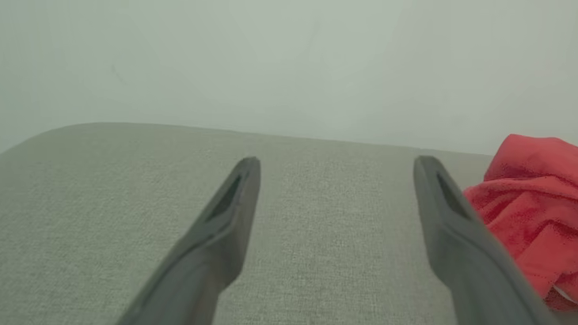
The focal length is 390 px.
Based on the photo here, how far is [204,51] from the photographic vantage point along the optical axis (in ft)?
2.083

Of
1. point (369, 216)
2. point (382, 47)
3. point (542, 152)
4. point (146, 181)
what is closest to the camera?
point (542, 152)

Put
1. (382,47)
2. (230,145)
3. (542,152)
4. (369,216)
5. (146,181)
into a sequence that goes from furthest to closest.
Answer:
(382,47) → (230,145) → (146,181) → (369,216) → (542,152)

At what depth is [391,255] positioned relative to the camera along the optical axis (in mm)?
296

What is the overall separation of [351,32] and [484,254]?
584 mm

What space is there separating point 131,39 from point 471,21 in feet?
1.814

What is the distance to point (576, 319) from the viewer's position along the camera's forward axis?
0.248m

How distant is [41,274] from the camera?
28.0 cm

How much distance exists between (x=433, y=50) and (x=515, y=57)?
0.470 feet

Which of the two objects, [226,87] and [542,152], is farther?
[226,87]

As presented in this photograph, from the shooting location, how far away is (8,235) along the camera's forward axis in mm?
317

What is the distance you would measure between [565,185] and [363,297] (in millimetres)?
155

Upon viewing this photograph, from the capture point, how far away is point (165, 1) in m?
0.610

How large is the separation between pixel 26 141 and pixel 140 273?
0.337m

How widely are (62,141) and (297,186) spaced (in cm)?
30.9

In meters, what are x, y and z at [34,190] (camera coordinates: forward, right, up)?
(0.379, -0.237, -0.026)

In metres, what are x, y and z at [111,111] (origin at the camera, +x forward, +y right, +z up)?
(0.690, -0.305, 0.088)

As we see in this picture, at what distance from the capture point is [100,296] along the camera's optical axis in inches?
10.37

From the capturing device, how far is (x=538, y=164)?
0.248 m

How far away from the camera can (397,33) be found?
1.965ft

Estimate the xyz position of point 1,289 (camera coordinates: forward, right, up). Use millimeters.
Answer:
(268, -190, -85)

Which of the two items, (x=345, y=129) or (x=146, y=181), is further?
(x=345, y=129)

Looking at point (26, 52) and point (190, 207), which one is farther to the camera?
point (26, 52)
